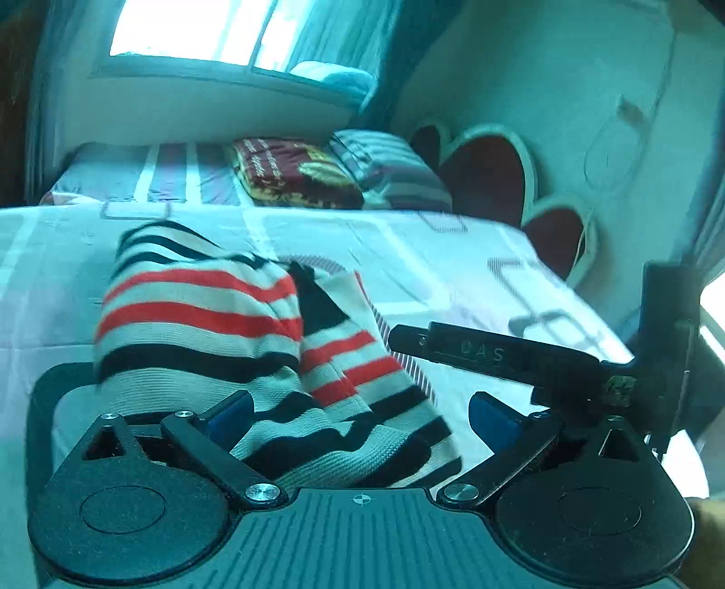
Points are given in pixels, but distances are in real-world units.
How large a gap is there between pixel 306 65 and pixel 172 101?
115.7 centimetres

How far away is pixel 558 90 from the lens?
119.7cm

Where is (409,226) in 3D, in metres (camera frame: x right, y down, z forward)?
(0.085, -0.162, 0.627)

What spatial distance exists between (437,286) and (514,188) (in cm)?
127.7

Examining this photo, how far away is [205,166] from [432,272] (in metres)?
1.296

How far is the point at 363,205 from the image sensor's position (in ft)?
4.625

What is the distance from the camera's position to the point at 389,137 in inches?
66.61

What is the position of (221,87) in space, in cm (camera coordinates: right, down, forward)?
(-75.5, -117.6, 137.0)

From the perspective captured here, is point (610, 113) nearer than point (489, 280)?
No

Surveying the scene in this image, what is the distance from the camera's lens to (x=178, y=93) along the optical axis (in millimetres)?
1259

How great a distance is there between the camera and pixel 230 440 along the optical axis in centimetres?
11.3

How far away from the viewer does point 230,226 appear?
1.398 feet

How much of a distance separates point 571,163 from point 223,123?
5.769ft

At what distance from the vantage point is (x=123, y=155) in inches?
45.07

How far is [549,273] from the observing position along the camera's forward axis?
0.711m

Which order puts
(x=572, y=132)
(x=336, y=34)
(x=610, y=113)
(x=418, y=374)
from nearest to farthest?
(x=418, y=374)
(x=610, y=113)
(x=572, y=132)
(x=336, y=34)

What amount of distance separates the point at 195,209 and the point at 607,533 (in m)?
0.524

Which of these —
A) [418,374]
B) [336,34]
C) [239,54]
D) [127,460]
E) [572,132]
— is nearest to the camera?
[127,460]

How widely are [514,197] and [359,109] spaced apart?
1.084 meters

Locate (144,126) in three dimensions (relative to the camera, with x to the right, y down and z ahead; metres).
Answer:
(-1.130, -0.950, 1.260)

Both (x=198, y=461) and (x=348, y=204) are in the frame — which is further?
(x=348, y=204)

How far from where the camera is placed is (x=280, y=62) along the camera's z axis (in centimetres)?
223.8

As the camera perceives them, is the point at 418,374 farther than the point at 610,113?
No
